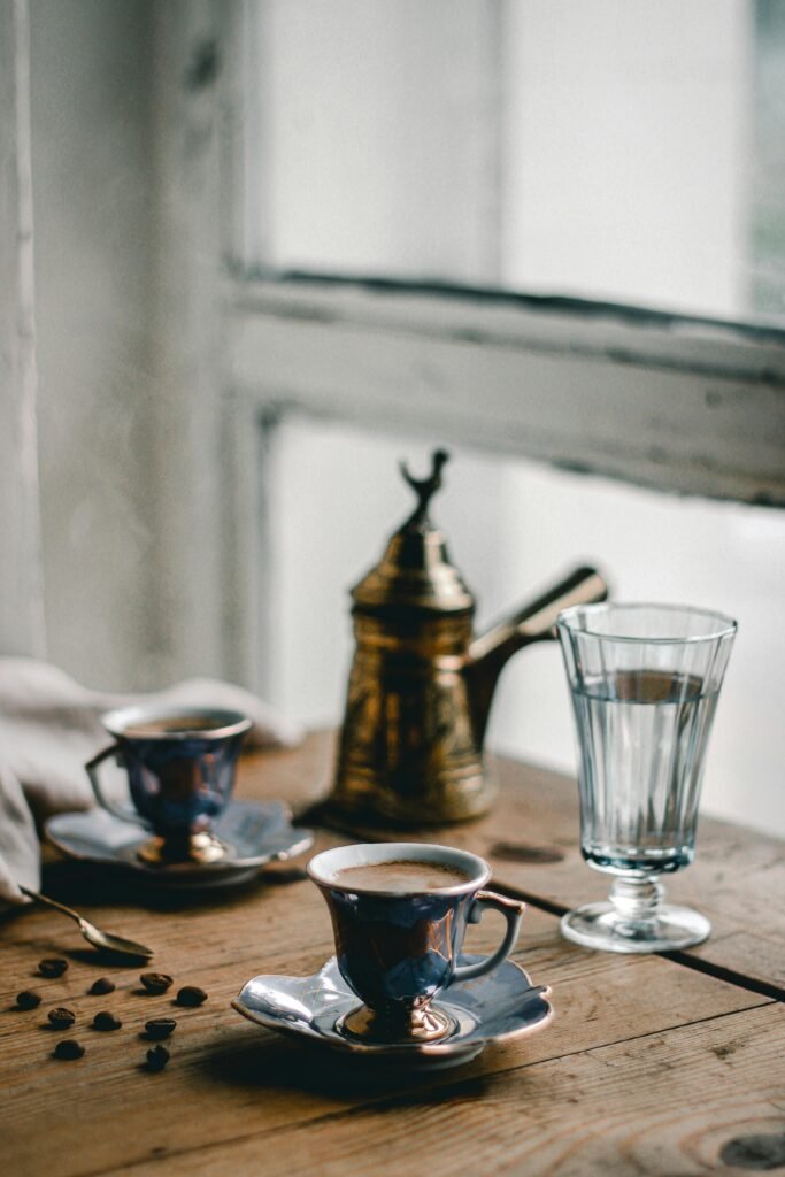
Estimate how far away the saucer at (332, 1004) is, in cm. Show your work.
Edges: (233, 1008), (552, 1010)
True size ~ 11.3 cm
Apparent size = sqrt((552 - 233)**2 + (1010 - 1008)**2) = 319 px
Focal length ~ 2710 px
Distance = focal length * true size / apparent size = 2710 * 11.3 / 319 = 96.0 cm
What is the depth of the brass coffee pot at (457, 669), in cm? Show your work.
Edges: (441, 450), (358, 827)
True size ~ 17.2 cm
Apparent size = sqrt((441 - 358)**2 + (827 - 450)**2) = 386 px
Distance = focal length * true size / apparent size = 2710 * 17.2 / 386 = 120.8 cm
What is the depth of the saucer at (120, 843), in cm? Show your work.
Edges: (54, 848), (312, 836)
True size ~ 11.0 cm
Apparent size = sqrt((312 - 54)**2 + (848 - 836)**2) = 258 px
Distance = focal length * true size / apparent size = 2710 * 11.0 / 258 = 115.5 cm
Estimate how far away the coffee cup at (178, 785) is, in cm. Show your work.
Edges: (85, 772), (235, 772)
True size ~ 6.2 cm
Apparent size = 235 - 85 = 150 px
Distance = focal length * true size / apparent size = 2710 * 6.2 / 150 = 112.0 cm
